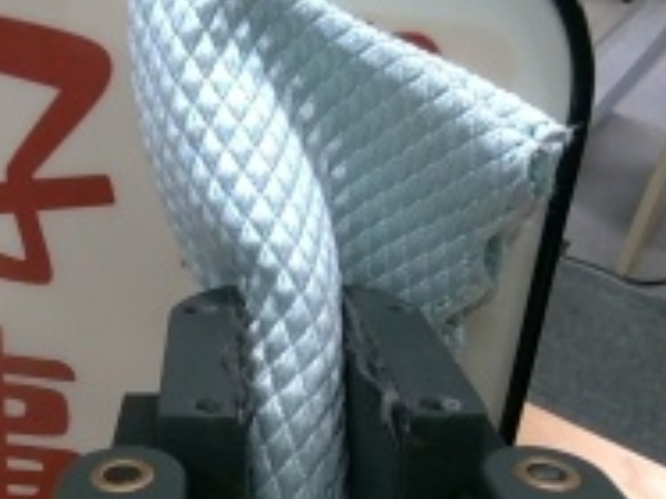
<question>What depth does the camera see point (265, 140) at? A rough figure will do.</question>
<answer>0.09 m, roughly.</answer>
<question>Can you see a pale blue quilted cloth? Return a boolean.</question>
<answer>True</answer>
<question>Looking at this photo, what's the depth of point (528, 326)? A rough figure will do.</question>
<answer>It's about 0.12 m away.</answer>
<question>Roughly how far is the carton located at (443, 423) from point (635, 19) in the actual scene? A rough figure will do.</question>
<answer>I can't see the carton here.</answer>
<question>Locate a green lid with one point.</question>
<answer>The camera can't see the green lid from here.</answer>
